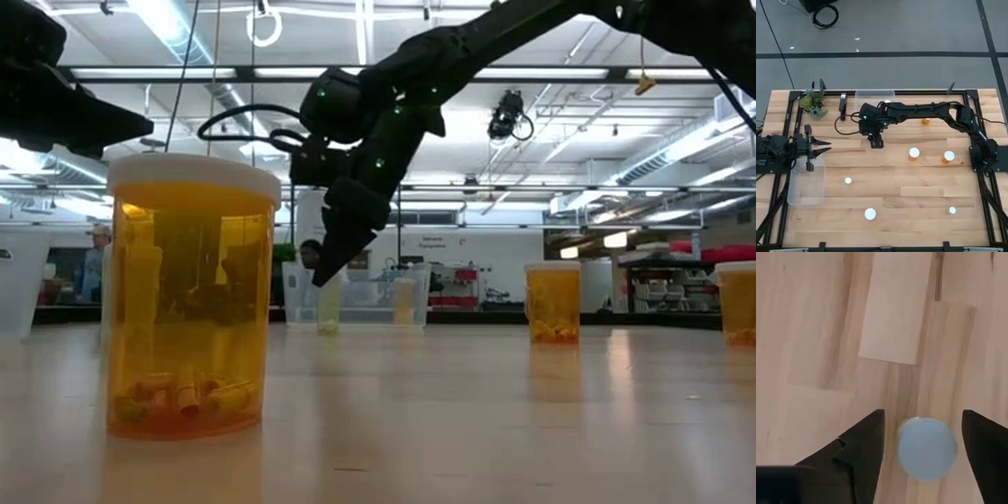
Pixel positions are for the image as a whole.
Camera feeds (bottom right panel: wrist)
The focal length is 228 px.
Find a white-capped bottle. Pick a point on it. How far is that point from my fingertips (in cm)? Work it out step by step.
Where the fingertips would meet: at (927, 418), depth ≈ 10.9 cm
White-capped bottle: at (926, 448), depth ≈ 9.8 cm
Ahead = object depth - fingertip depth = 9.8 - 10.9 = -1.1 cm
Right of the fingertips ≈ -0.1 cm
Down from the fingertips ≈ 1.1 cm
Total distance = √(ahead² + right² + down²) = √((-1.1)² + (-0.1)² + 1.1²) = 1.6 cm
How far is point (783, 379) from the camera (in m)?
0.16
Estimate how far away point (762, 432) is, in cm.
15.3
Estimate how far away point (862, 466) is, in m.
0.07
